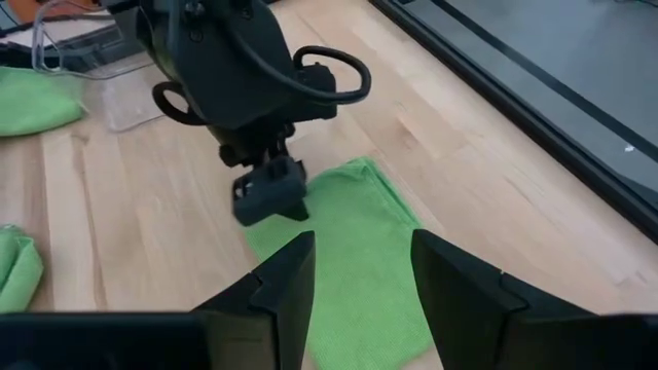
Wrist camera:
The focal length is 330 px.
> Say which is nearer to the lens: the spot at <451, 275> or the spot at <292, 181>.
the spot at <451, 275>
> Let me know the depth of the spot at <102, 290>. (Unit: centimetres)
33.1 cm
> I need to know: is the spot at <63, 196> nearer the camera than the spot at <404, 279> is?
nope
